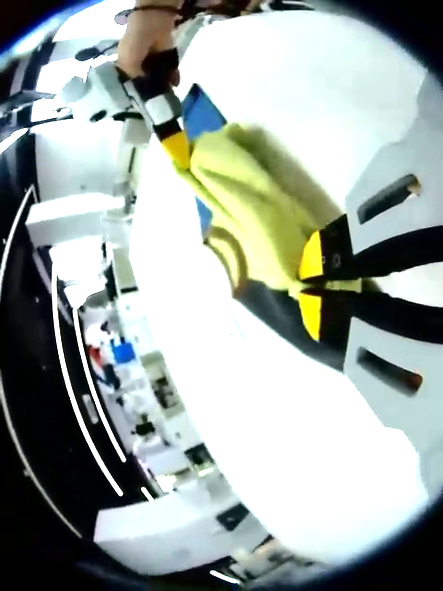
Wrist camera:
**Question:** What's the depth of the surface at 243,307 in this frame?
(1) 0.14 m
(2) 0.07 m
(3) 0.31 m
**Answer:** (3) 0.31 m

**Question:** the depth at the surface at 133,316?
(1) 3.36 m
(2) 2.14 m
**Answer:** (2) 2.14 m

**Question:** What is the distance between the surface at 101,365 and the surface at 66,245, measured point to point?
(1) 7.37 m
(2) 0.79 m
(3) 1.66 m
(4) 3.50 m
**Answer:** (4) 3.50 m

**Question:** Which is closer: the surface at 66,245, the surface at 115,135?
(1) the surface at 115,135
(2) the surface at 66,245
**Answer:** (1) the surface at 115,135

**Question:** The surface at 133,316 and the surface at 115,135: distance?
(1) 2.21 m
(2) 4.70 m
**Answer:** (1) 2.21 m

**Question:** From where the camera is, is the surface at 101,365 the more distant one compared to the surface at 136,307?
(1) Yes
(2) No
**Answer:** (1) Yes

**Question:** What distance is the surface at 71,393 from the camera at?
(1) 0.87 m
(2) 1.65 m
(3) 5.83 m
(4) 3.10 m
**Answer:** (4) 3.10 m

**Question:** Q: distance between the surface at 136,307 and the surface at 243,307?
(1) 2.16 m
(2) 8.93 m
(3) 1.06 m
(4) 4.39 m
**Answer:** (1) 2.16 m

